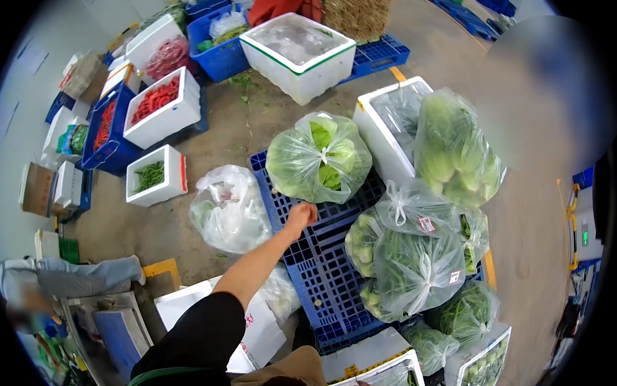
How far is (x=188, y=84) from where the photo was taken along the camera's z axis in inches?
40.21

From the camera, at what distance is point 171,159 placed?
3.577ft

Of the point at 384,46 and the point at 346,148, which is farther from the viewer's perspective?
the point at 384,46

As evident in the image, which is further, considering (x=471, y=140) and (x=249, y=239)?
(x=249, y=239)

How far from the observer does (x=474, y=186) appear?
20.17 inches

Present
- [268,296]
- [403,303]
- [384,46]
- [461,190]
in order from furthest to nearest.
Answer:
[384,46], [268,296], [403,303], [461,190]

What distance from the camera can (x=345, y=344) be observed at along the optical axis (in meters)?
0.864

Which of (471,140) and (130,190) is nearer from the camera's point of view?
(471,140)

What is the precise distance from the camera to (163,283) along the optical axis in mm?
1109

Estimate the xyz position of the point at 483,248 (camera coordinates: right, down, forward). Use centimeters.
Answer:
(89.1, 27.5, 71.9)

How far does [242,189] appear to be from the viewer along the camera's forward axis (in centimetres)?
90.9

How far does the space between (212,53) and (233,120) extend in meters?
0.589

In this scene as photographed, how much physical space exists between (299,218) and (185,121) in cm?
106.5

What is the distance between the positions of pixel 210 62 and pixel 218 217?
118.9 centimetres

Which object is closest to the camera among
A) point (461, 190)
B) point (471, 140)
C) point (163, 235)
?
point (471, 140)

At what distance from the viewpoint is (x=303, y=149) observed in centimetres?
77.9

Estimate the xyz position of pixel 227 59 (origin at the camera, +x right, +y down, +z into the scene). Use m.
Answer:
(-0.613, -1.042, 1.252)

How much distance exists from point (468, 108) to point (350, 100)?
0.956 metres

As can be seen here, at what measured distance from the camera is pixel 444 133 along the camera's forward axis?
1.668 ft

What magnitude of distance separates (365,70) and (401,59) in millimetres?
389

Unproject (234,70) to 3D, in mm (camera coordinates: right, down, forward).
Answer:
(-584, -992, 1365)

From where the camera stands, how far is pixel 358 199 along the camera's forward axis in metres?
1.035

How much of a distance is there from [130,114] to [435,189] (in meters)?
1.829
